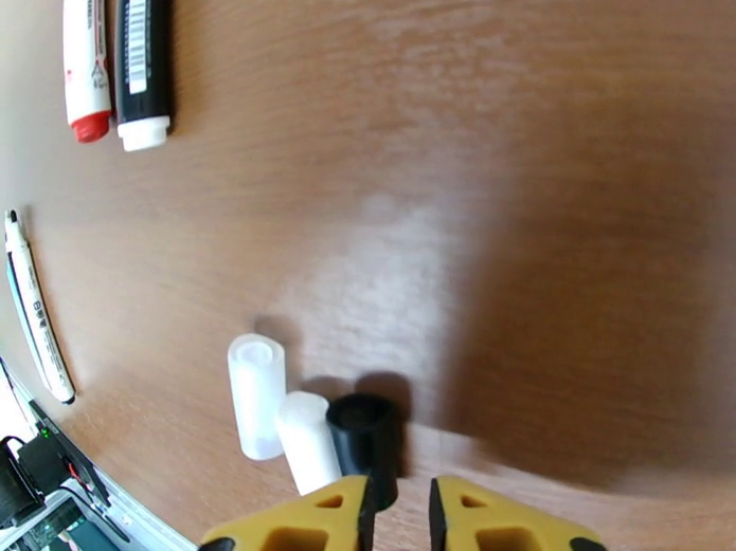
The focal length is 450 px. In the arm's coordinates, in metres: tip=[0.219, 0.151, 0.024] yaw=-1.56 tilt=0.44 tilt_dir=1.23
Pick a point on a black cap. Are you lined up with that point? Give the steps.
Black cap: pixel (366, 433)
Where the gripper would land: (448, 441)
Gap right in the picture ≈ -0.016 m
Gap up in the picture ≈ 0.008 m
Picture right, in the arm's axes = (cos(yaw), sin(yaw)) = (cos(-1.56), sin(-1.56)) = (0.011, -1.000)
Picture up, in the arm's axes = (-sin(yaw), cos(yaw)) = (1.000, 0.011)
Move = gap right × picture right + gap up × picture up = -0.016 × (0.011, -1.000) + 0.008 × (1.000, 0.011) = (0.008, 0.016) m
Goal = tip + move = (0.219, 0.151) + (0.008, 0.016) = (0.227, 0.167) m
Length of the move = √(0.008² + 0.016²) = 0.018 m
Lined up (within 0.02 m)? 0.018 < 0.02, so yes
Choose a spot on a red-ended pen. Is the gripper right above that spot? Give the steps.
Red-ended pen: pixel (84, 23)
Where the gripper would land: (448, 441)
Gap right in the picture ≈ -0.117 m
Gap up in the picture ≈ 0.119 m
Picture right, in the arm's axes = (cos(yaw), sin(yaw)) = (cos(-1.56), sin(-1.56)) = (0.011, -1.000)
Picture up, in the arm's axes = (-sin(yaw), cos(yaw)) = (1.000, 0.011)
Move = gap right × picture right + gap up × picture up = -0.117 × (0.011, -1.000) + 0.119 × (1.000, 0.011) = (0.118, 0.118) m
Goal = tip + move = (0.219, 0.151) + (0.118, 0.118) = (0.337, 0.269) m
Length of the move = √(0.118² + 0.118²) = 0.167 m
Lined up (within 0.02 m)? 0.167 ≥ 0.02, so no
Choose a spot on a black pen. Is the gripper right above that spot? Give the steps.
Black pen: pixel (143, 23)
Where the gripper would land: (448, 441)
Gap right in the picture ≈ -0.077 m
Gap up in the picture ≈ 0.107 m
Picture right, in the arm's axes = (cos(yaw), sin(yaw)) = (cos(-1.56), sin(-1.56)) = (0.011, -1.000)
Picture up, in the arm's axes = (-sin(yaw), cos(yaw)) = (1.000, 0.011)
Move = gap right × picture right + gap up × picture up = -0.077 × (0.011, -1.000) + 0.107 × (1.000, 0.011) = (0.106, 0.078) m
Goal = tip + move = (0.219, 0.151) + (0.106, 0.078) = (0.325, 0.229) m
Length of the move = √(0.106² + 0.078²) = 0.132 m
Lined up (within 0.02 m)? 0.132 ≥ 0.02, so no
